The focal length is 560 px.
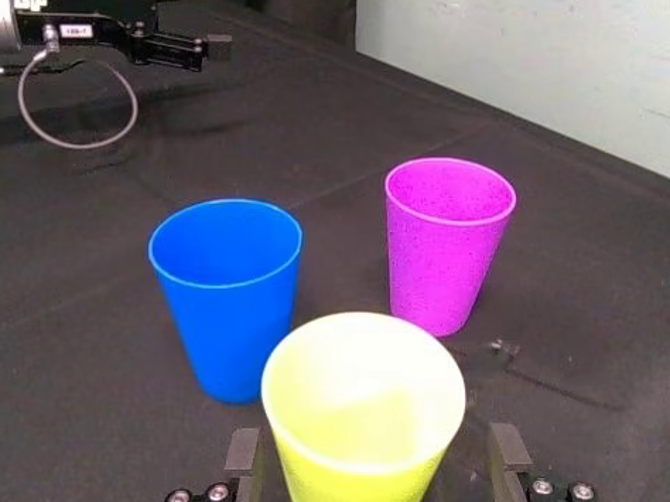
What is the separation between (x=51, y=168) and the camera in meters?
0.444

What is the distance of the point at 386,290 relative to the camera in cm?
33.8

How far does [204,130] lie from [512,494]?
0.431 metres

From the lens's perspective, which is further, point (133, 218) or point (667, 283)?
point (133, 218)

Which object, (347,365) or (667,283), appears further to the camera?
(667,283)

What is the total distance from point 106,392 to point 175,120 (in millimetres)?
319

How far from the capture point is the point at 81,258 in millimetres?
354

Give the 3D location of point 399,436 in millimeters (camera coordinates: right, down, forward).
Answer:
(24, 70, 207)

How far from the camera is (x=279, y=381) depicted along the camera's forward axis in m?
0.179

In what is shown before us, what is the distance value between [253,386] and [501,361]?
0.131 metres

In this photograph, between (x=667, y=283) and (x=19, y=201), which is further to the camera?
(x=19, y=201)

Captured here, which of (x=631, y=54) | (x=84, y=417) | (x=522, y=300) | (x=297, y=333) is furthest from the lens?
(x=631, y=54)

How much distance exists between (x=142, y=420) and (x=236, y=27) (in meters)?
0.643

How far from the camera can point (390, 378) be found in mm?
202

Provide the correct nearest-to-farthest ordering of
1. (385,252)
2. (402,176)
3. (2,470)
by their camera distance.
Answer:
(2,470)
(402,176)
(385,252)

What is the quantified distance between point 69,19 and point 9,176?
0.128 m

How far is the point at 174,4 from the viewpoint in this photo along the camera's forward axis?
0.849 m

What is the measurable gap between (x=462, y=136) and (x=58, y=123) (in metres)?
0.368

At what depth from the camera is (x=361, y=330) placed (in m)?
0.197

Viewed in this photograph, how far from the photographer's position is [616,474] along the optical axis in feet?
0.785

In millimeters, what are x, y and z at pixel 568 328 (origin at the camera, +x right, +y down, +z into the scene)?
(134, 45, 314)

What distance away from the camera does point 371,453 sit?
21.5 cm

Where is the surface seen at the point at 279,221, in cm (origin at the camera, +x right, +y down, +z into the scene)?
(-2.5, -1.3, 25.5)
